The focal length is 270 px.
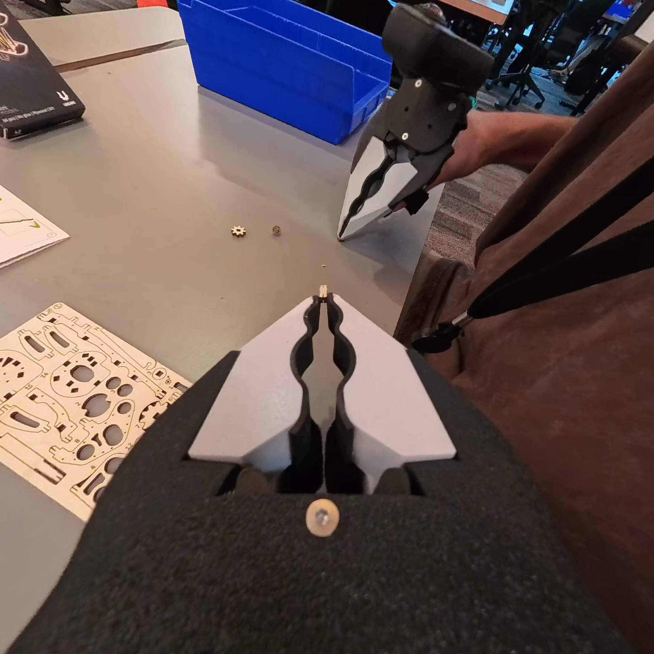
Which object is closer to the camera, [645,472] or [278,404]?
[278,404]

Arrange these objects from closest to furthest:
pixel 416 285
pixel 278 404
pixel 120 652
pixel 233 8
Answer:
pixel 120 652 < pixel 278 404 < pixel 416 285 < pixel 233 8

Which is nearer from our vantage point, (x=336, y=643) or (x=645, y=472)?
(x=336, y=643)

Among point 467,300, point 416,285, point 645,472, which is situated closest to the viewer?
point 645,472

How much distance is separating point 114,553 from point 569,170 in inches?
14.04

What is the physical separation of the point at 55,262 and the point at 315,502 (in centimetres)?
31.0

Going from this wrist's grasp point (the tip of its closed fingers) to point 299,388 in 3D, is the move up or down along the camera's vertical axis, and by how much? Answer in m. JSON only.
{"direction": "down", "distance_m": 0.033}

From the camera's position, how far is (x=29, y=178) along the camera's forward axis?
0.923ft

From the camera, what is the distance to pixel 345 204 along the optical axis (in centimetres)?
30.4

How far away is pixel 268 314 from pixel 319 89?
36.4 cm

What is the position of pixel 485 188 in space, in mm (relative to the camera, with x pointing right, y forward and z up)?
(1114, 1931, 975)

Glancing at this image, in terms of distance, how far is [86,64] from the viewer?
0.427 metres

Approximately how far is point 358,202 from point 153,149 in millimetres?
273

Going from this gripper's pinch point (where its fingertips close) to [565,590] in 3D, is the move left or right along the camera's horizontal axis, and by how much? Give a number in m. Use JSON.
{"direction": "right", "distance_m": 0.039}

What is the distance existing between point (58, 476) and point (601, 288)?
1.129ft

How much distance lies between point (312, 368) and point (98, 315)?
17.7 centimetres

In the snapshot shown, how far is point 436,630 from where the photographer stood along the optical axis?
38 millimetres

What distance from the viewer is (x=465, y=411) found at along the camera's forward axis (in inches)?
2.94

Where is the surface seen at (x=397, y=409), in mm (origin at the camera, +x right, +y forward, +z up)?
(19, 75, -23)

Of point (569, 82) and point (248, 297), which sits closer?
point (248, 297)

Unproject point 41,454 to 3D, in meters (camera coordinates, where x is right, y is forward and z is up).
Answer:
(-0.171, 0.164, -0.076)

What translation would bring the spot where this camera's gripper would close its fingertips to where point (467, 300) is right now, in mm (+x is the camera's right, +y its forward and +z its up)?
(155, 150, 15)

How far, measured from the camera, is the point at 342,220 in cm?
31.2

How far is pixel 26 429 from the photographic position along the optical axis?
0.555ft

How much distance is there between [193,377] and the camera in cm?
21.0

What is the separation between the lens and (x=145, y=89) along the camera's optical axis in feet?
1.389

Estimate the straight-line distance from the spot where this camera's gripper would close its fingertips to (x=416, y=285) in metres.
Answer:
0.265
